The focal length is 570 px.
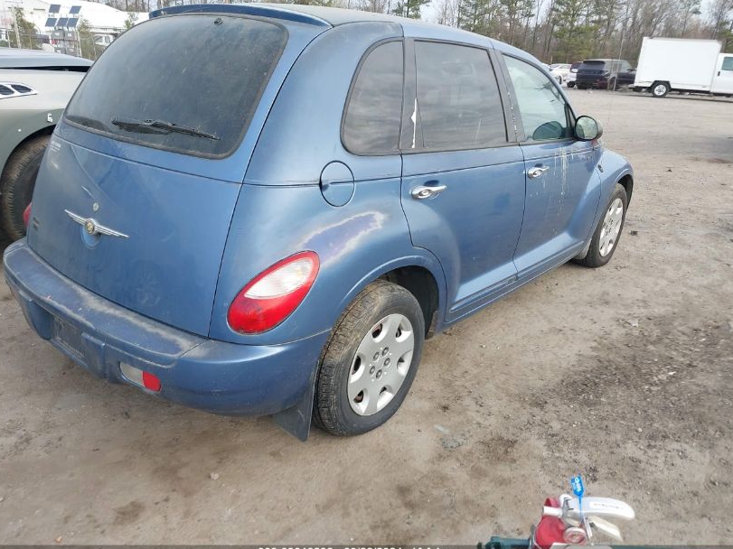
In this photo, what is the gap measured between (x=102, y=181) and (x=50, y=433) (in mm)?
1251

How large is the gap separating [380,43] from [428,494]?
1.98 meters

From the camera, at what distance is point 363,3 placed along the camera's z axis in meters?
50.2

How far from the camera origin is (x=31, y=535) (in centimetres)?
213

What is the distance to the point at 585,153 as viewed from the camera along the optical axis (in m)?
4.07

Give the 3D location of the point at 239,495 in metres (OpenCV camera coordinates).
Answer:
(-0.53, 0.92, 2.37)

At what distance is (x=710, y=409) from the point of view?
310cm

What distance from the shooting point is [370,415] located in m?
2.71

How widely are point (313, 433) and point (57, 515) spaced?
1.11 m

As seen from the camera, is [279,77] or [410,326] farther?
[410,326]

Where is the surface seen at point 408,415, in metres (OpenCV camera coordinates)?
(0.21, 0.73, 2.95)

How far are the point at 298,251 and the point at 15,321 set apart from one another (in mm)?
2619

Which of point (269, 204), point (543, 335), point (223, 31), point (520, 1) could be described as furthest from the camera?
point (520, 1)

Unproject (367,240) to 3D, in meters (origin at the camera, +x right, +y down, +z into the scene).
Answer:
(0.00, -0.14, 2.32)

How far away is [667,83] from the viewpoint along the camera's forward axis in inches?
1168

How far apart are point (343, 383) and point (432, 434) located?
0.65 metres

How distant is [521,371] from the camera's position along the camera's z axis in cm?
344

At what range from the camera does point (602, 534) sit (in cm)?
231

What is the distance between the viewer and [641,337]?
391 centimetres

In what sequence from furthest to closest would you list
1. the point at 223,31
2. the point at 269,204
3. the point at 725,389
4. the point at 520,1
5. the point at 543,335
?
the point at 520,1
the point at 543,335
the point at 725,389
the point at 223,31
the point at 269,204

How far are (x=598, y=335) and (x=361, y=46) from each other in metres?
2.60

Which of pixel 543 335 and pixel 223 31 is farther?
pixel 543 335

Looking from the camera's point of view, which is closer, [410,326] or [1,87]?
[410,326]
